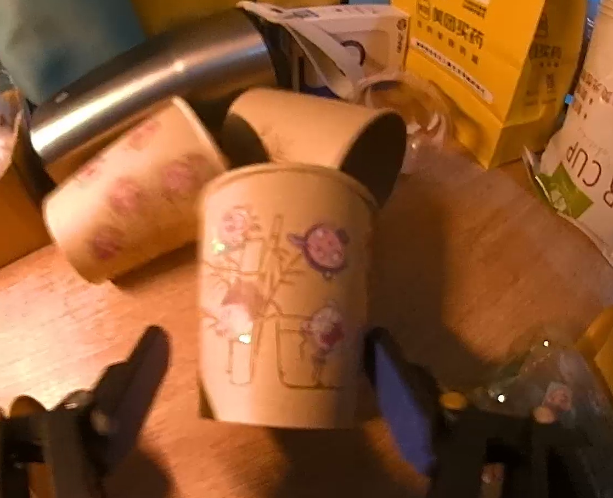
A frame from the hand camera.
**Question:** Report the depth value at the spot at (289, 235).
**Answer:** 4.0 in

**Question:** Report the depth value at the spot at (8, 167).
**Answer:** 4.8 in

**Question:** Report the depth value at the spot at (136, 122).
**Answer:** 6.3 in

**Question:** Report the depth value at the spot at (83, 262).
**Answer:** 5.1 in

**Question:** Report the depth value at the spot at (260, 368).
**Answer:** 3.5 in

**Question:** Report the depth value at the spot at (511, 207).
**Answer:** 8.1 in

